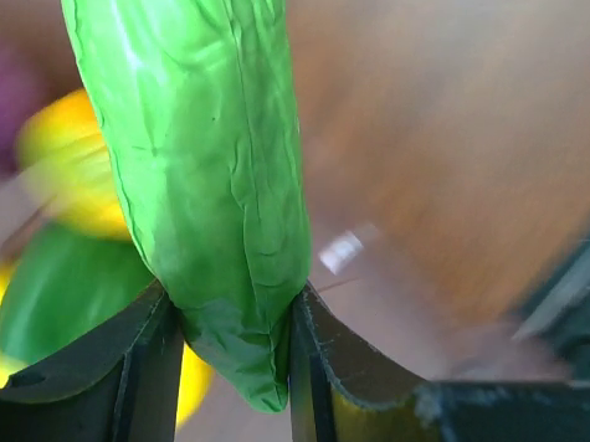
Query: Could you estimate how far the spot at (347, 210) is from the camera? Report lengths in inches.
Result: 10.7
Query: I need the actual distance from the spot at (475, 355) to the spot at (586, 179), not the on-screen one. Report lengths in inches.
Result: 4.8
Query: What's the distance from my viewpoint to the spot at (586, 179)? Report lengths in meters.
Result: 0.254
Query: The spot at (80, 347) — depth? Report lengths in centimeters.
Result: 8.5
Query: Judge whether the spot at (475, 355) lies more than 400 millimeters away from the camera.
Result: No
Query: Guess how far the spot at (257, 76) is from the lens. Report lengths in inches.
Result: 3.6
